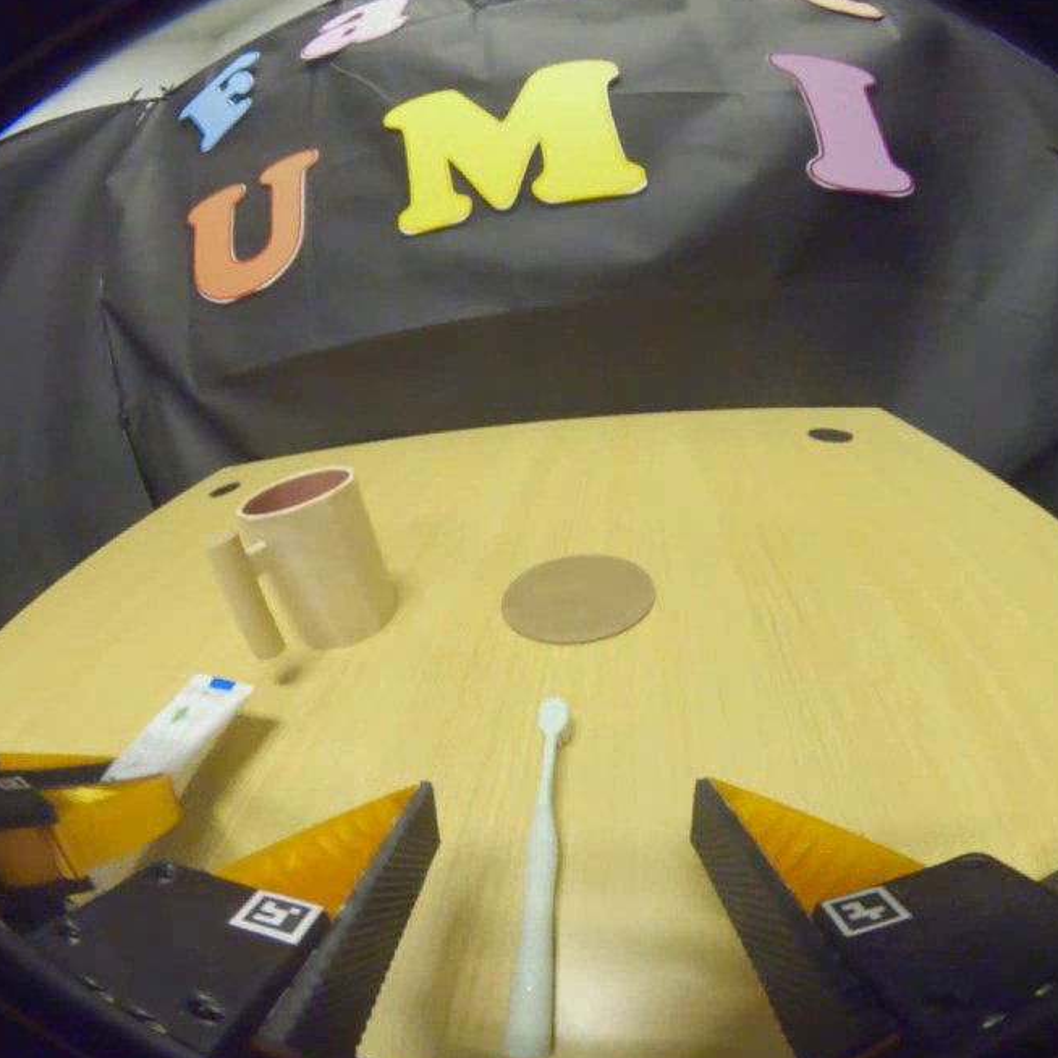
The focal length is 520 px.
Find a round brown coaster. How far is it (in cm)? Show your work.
Location: (578, 597)
Endpoints: (501, 605), (655, 594)
Apparent size = sqrt((655 - 501)^2 + (605 - 594)^2) = 154 px
Real size ≈ 8.6 cm
Distance = focal length * real size / apparent size = 520 * 8.6 / 154 = 29.0 cm
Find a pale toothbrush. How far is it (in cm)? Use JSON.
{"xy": [539, 877], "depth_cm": 13.5}
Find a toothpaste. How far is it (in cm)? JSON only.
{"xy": [181, 732], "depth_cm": 17.2}
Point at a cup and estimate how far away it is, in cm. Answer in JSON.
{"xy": [319, 558], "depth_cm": 24.0}
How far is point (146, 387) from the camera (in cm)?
74.4
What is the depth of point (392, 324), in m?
0.636
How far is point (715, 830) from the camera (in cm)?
11.7
